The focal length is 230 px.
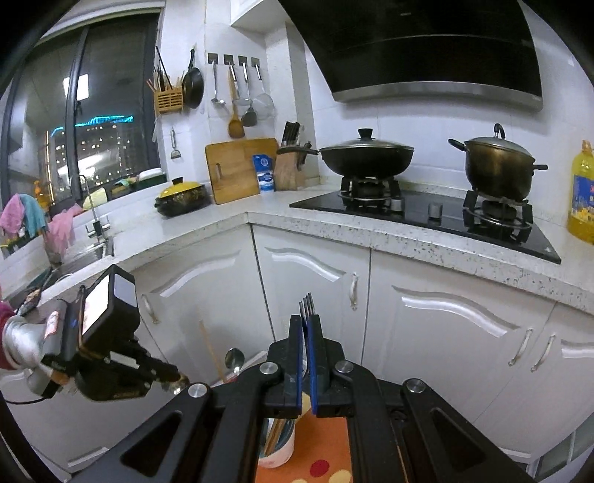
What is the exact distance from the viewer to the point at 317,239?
1.948 ft

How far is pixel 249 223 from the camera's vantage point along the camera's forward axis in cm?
78.4

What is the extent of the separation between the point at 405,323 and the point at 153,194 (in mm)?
1190

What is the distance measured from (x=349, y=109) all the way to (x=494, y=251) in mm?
932

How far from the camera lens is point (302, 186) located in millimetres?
1074

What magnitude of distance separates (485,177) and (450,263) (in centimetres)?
31.3

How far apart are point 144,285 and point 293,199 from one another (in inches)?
23.17

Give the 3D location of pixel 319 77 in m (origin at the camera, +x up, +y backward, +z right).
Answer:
(0.971, -0.894, 0.105)

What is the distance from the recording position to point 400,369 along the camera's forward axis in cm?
56.6

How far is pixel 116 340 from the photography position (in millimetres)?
142

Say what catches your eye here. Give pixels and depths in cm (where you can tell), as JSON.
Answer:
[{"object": "cutting board", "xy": [234, 171], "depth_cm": 95.8}, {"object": "cup", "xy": [281, 443], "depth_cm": 21.5}, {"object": "oil bottle", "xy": [583, 193]}]

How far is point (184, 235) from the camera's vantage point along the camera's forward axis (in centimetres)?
59.6

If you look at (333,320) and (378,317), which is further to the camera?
(333,320)

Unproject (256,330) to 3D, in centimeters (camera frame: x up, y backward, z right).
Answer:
(-28.8, -94.5, -18.5)

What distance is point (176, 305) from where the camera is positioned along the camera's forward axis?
0.65 m

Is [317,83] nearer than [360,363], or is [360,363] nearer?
[360,363]

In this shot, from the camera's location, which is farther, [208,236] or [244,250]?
[244,250]

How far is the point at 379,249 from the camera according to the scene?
454 mm
